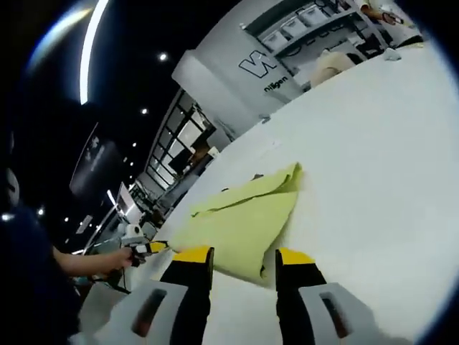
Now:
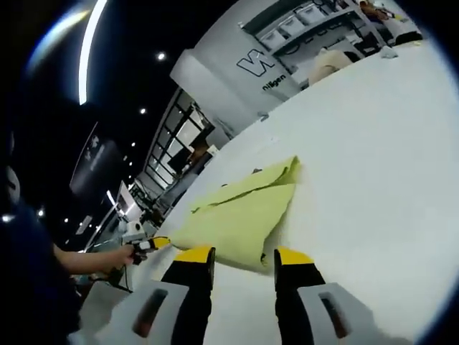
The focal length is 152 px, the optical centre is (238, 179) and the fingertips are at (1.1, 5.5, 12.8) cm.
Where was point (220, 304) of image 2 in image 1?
[219, 307]
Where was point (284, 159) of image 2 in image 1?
[286, 166]
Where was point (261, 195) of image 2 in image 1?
[262, 202]
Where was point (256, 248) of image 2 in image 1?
[256, 257]
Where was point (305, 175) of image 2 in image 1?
[308, 181]
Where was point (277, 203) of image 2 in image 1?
[278, 212]
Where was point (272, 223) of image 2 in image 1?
[272, 234]
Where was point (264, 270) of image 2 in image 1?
[263, 283]
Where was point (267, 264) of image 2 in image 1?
[266, 277]
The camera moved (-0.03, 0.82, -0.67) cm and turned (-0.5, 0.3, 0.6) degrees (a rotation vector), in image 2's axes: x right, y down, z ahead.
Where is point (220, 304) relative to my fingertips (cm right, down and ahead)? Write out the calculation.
In image 1: (219, 307)
Lens distortion: too large to triangulate
Depth by eye: about 13.5 cm
Right of the camera: about -2.1 cm
Down from the camera: about 15.0 cm
Offset = (right, down, depth) - fingertips = (-2.1, 15.0, 13.5) - (1.1, 5.5, 12.8) = (-3.2, 9.5, 0.7) cm
Would the fingertips close on that exact spot? no
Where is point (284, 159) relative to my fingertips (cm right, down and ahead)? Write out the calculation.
In image 1: (286, 166)
Lens distortion: small
Corrected for the turn = (286, 166) rotated by (0.5, -0.3, -0.6) degrees = (285, 164)
Parallax in y = 164 - 159 = 5 px, too small to triangulate
Depth by eye: about 30.2 cm
Right of the camera: about 9.6 cm
Down from the camera: about -4.1 cm
Offset = (right, down, depth) - fingertips = (9.6, -4.1, 30.2) - (1.1, 5.5, 12.8) = (8.5, -9.6, 17.4) cm
Would the fingertips close on that exact spot? no
